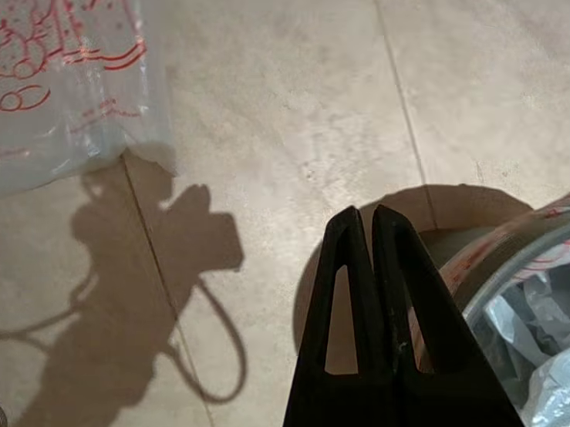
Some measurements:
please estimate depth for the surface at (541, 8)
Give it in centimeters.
56.3 centimetres
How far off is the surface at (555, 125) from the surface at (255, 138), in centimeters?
35.2 centimetres
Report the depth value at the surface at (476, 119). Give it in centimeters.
56.2 centimetres
